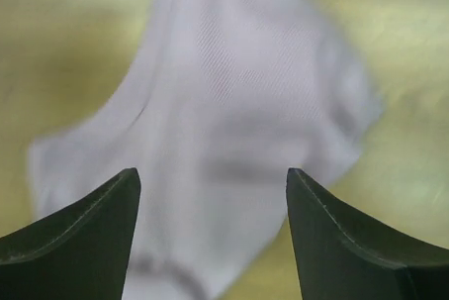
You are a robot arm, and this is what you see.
the white garment @ (242,88) lateral displacement from the gripper axis ... 16 mm to the right
the white garment @ (242,88) forward offset from the gripper tips along the tool axis ... 92 mm
